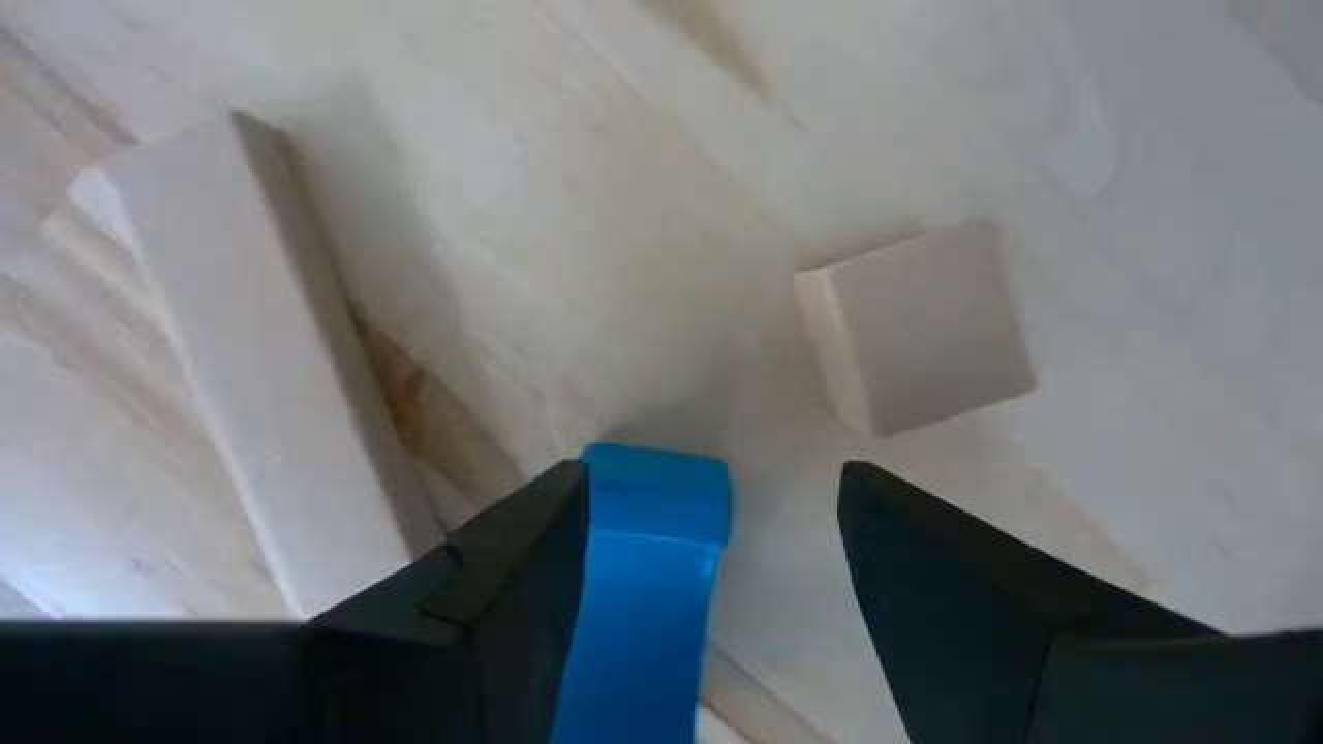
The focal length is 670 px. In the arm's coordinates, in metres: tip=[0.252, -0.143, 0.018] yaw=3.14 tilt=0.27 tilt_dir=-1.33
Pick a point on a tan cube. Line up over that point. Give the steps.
Tan cube: pixel (916, 327)
Spot straight below the gripper: (726, 476)
Offset right in the image ≈ 0.031 m
Offset up in the image ≈ 0.027 m
Image right, in the arm's axes = (cos(yaw), sin(yaw)) = (cos(3.14), sin(3.14)) = (-1.000, 0.002)
Image up, in the arm's axes = (-sin(yaw), cos(yaw)) = (-0.002, -1.000)
Move = offset right × image right + offset up × image up = 0.031 × (-1.000, 0.002) + 0.027 × (-0.002, -1.000) = (-0.031, -0.027) m
Goal = tip + move = (0.252, -0.143) + (-0.031, -0.027) = (0.221, -0.170) m
Length of the move = √((-0.031)² + (-0.027)²) = 0.041 m
Lined up before the move (within 0.02 m)? 0.041 ≥ 0.02, so no
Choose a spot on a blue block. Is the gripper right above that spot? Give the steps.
Blue block: pixel (652, 569)
Spot straight below the gripper: (726, 476)
Offset right in the image ≈ -0.013 m
Offset up in the image ≈ -0.014 m
Image right, in the arm's axes = (cos(yaw), sin(yaw)) = (cos(3.14), sin(3.14)) = (-1.000, 0.002)
Image up, in the arm's axes = (-sin(yaw), cos(yaw)) = (-0.002, -1.000)
Move = offset right × image right + offset up × image up = -0.013 × (-1.000, 0.002) + (-0.014) × (-0.002, -1.000) = (0.013, 0.014) m
Goal = tip + move = (0.252, -0.143) + (0.013, 0.014) = (0.265, -0.129) m
Length of the move = √(0.013² + 0.014²) = 0.019 m
Lined up (within 0.02 m)? 0.019 < 0.02, so yes
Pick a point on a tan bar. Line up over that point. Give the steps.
Tan bar: pixel (247, 354)
Spot straight below the gripper: (726, 476)
Offset right in the image ≈ -0.093 m
Offset up in the image ≈ 0.023 m
Image right, in the arm's axes = (cos(yaw), sin(yaw)) = (cos(3.14), sin(3.14)) = (-1.000, 0.002)
Image up, in the arm's axes = (-sin(yaw), cos(yaw)) = (-0.002, -1.000)
Move = offset right × image right + offset up × image up = -0.093 × (-1.000, 0.002) + 0.023 × (-0.002, -1.000) = (0.093, -0.023) m
Goal = tip + move = (0.252, -0.143) + (0.093, -0.023) = (0.345, -0.166) m
Length of the move = √(0.093² + (-0.023)²) = 0.096 m
Lined up before the move (within 0.02 m)? 0.096 ≥ 0.02, so no
